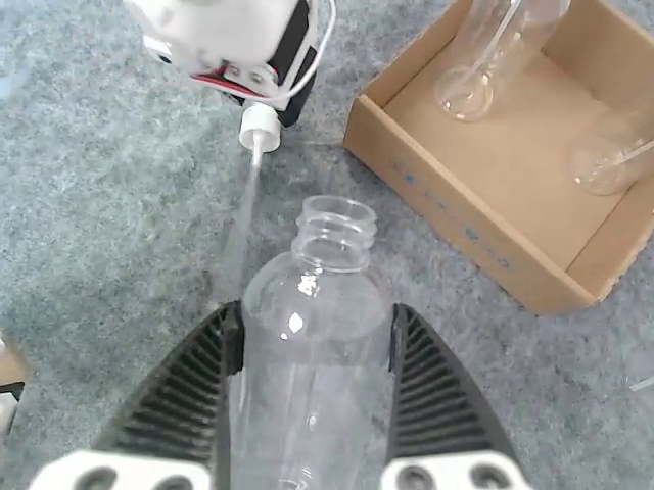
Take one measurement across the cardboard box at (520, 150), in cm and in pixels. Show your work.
True size ≈ 16.3 cm
Endpoints: (446, 238), (630, 21)
Apparent size = √((630 - 446)² + (238 - 21)²) = 285 px
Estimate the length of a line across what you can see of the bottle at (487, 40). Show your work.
True size ≈ 4.5 cm
Endpoints: (464, 22), (523, 69)
Apparent size = √((523 - 464)² + (69 - 22)²) = 75 px
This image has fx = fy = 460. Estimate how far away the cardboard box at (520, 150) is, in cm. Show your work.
Distance = focal length × true size / apparent size = 460 × 16.3 / 285 = 26.3 cm
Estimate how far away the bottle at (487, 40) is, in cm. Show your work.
Distance = focal length × true size / apparent size = 460 × 4.5 / 75 = 27.6 cm
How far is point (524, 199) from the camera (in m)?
0.284
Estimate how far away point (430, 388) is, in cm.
10.1
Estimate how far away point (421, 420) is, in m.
0.092
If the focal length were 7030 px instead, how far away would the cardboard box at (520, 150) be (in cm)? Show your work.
Distance = focal length × true size / apparent size = 7030 × 16.3 / 285 = 402.1 cm
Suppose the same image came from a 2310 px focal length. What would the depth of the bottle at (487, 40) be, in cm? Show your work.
Distance = focal length × true size / apparent size = 2310 × 4.5 / 75 = 138.6 cm
